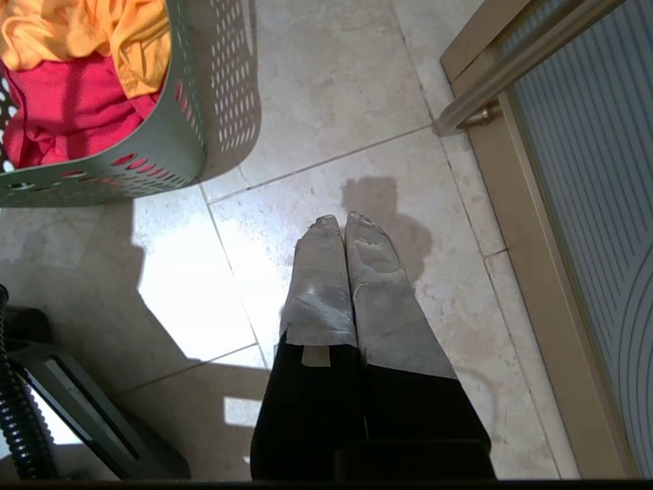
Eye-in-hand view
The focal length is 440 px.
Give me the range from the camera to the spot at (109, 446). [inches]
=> 14.1 in
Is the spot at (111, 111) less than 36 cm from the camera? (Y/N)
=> N
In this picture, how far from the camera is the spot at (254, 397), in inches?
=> 23.6 in
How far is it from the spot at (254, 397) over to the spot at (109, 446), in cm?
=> 25.9 cm
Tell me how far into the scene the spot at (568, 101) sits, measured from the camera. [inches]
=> 17.1 in
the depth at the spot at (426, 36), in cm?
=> 60.9 cm
